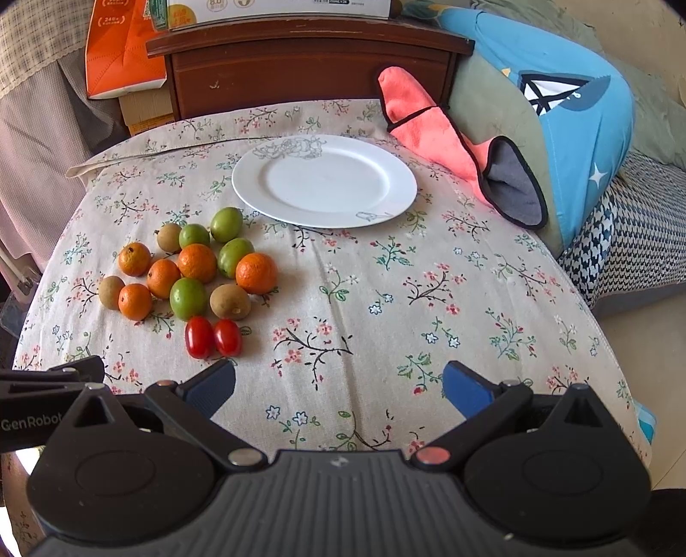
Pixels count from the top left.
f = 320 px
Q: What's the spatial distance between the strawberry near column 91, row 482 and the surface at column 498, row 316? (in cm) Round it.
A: Strawberry not found.
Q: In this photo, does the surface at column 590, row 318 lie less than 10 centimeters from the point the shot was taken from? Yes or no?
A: No.
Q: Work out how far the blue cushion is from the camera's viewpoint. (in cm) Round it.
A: 26 centimeters.
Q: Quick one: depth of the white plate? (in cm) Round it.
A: 34 centimeters.
